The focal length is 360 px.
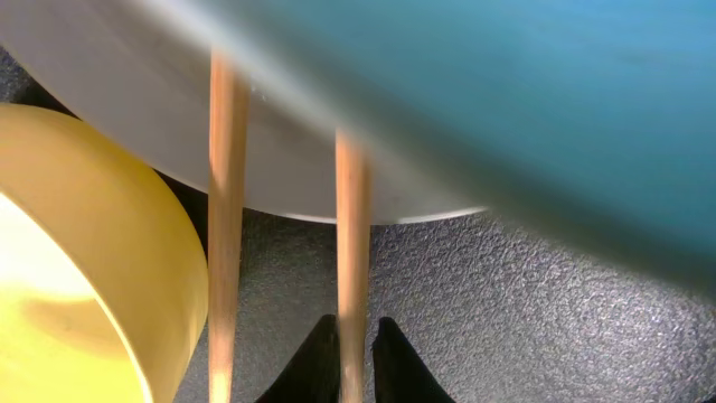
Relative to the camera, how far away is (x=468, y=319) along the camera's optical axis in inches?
4.47

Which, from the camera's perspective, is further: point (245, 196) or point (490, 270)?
point (490, 270)

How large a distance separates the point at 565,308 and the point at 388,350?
0.064 m

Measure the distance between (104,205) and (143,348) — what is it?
0.106 ft

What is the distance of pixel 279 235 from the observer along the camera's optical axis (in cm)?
11.5

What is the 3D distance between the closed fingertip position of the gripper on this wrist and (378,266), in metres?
0.024

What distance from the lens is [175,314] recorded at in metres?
0.088

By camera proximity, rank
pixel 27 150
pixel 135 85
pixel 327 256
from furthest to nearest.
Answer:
pixel 327 256
pixel 135 85
pixel 27 150

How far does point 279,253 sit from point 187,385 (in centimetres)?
8.5

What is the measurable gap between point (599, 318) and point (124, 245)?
12.6 cm

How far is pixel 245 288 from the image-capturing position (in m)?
0.126

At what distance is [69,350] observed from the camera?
0.140 meters

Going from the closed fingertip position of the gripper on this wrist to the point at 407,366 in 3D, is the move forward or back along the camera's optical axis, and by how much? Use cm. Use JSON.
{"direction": "back", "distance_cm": 2.9}

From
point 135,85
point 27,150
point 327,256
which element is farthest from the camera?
point 327,256

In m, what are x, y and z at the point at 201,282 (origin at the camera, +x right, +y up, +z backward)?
(-0.045, -0.024, -0.105)

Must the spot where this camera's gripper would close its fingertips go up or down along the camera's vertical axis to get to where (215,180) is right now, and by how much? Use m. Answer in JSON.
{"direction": "up", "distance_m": 0.039}

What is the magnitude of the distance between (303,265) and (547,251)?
0.072 m

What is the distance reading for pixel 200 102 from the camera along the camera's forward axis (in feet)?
0.319

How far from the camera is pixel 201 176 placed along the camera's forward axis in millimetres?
87

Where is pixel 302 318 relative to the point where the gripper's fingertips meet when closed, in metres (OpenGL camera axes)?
(-0.018, -0.006, -0.032)

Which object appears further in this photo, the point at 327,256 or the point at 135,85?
the point at 327,256

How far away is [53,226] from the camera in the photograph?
6.6 cm

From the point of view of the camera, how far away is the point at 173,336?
0.285ft

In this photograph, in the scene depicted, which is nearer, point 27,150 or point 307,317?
point 27,150

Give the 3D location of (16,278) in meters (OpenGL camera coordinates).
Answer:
(-0.129, -0.030, -0.137)

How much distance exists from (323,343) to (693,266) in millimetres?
98

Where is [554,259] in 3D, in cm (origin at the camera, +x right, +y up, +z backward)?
(5.6, -1.6, -10.0)
